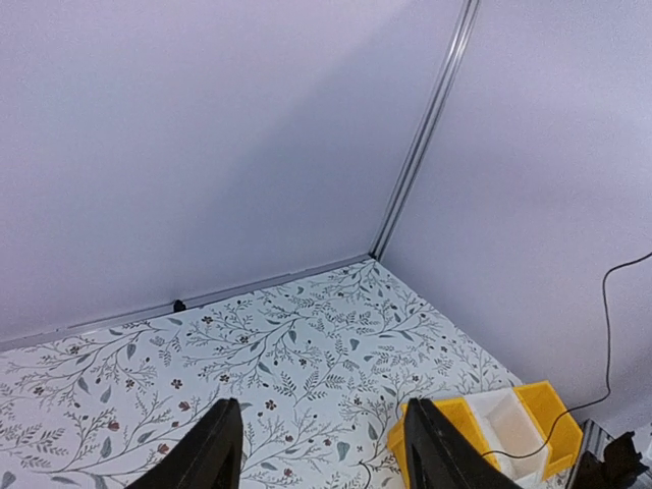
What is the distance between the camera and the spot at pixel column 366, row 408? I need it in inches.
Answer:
Approximately 20.1 in.
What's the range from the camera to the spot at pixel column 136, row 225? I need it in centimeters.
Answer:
Approximately 46.8 cm.
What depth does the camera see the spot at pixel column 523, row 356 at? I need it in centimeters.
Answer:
Approximately 70.1 cm.
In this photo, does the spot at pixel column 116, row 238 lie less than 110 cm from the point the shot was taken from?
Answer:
Yes.
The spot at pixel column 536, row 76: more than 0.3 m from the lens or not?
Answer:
Yes.
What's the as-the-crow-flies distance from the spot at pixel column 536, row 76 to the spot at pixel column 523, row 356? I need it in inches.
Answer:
Approximately 25.1 in.
